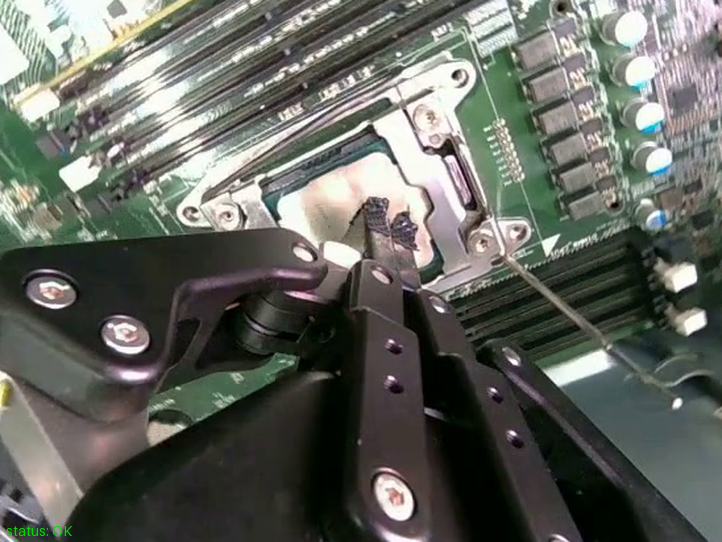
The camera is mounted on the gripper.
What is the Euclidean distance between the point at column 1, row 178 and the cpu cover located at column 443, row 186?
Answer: about 5.6 inches
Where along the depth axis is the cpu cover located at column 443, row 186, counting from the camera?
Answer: about 6.4 inches
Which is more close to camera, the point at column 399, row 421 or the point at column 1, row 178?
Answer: the point at column 399, row 421
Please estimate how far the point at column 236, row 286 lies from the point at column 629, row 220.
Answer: about 5.6 inches
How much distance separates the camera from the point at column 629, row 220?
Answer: about 7.1 inches
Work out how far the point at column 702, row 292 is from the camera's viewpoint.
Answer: about 7.6 inches
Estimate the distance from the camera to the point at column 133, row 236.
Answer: about 6.9 inches
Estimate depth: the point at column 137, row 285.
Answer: about 3.1 inches
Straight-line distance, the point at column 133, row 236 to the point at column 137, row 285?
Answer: about 4.2 inches
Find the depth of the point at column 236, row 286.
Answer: about 3.7 inches
